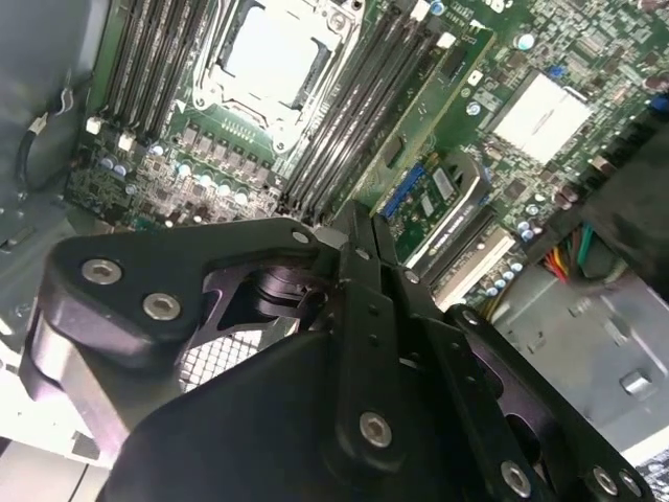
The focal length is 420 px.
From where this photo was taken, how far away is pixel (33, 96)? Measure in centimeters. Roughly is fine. 21 cm
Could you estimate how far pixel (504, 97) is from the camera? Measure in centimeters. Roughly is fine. 25 cm
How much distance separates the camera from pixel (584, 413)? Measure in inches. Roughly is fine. 9 in
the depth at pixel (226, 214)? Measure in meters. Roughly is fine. 0.30 m
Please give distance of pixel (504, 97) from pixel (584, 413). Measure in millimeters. 191 mm
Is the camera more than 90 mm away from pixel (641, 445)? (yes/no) yes
